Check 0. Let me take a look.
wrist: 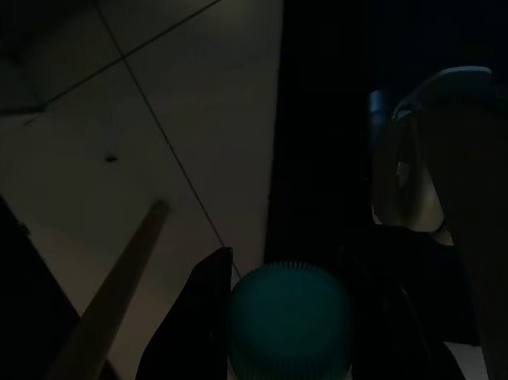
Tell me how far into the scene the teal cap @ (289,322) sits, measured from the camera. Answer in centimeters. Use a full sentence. The z-distance from the camera to the teal cap @ (289,322) is 8.2 cm.
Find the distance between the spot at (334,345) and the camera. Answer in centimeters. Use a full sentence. The camera is separated from the spot at (334,345) by 7.9 cm.
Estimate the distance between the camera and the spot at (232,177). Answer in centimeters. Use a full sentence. In camera coordinates, the spot at (232,177) has a depth of 62.4 cm.
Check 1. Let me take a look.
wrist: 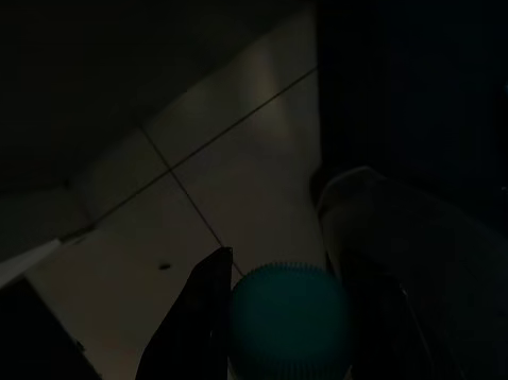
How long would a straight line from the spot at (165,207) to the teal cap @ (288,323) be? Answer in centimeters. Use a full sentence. Measured point to point, the spot at (165,207) and the teal cap @ (288,323) are 55.1 cm apart.
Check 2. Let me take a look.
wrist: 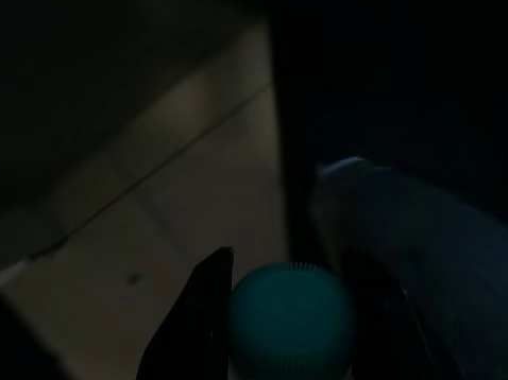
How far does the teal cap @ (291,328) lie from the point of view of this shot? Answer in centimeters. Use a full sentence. The teal cap @ (291,328) is at a depth of 8.1 cm.
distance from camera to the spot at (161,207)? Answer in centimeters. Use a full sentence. From the lens, the spot at (161,207) is about 63.8 cm away.
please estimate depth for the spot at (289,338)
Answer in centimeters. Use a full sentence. The distance from the camera to the spot at (289,338) is 7.9 cm.
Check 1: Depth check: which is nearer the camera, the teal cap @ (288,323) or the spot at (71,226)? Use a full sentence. Of the two, the teal cap @ (288,323) and the spot at (71,226), the one nearest the camera is the teal cap @ (288,323).
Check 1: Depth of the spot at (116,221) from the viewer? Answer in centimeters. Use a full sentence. The spot at (116,221) sits 62.8 cm from the camera.
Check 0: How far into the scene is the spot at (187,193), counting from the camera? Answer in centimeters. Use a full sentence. The camera is separated from the spot at (187,193) by 63.7 cm.
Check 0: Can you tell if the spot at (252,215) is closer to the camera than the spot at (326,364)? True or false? false
